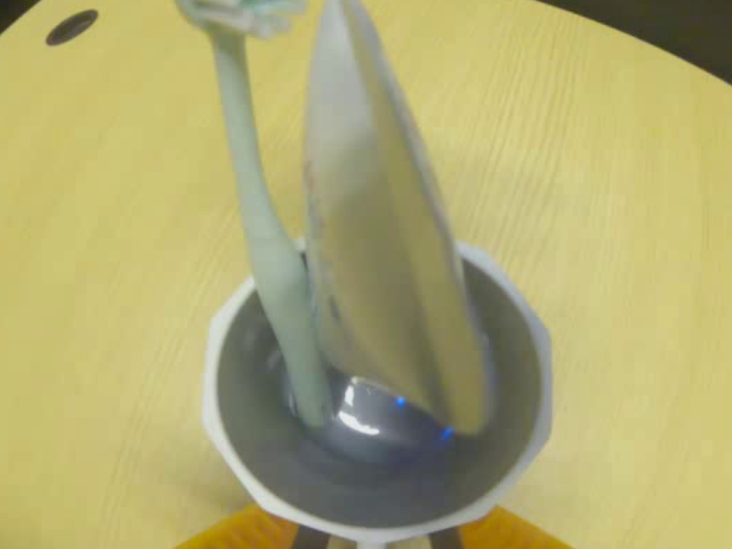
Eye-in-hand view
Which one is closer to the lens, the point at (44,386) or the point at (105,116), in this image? The point at (44,386).
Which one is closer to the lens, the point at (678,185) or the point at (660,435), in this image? The point at (660,435).
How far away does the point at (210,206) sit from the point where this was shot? It's roughly 25.1 centimeters from the lens.
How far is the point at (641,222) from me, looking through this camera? About 24.7 centimeters.
